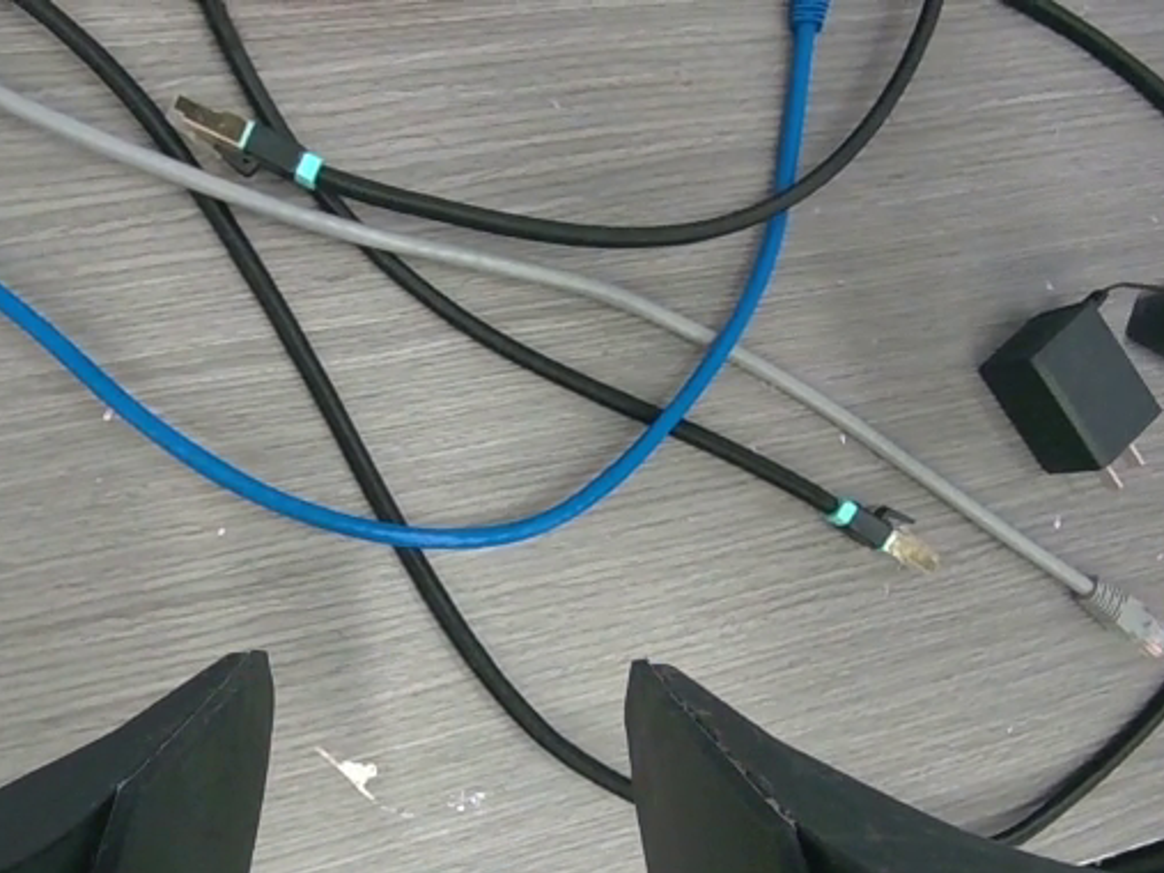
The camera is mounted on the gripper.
Measured along its longest side, the black power adapter located at [1061, 377] is about 0.059 meters.
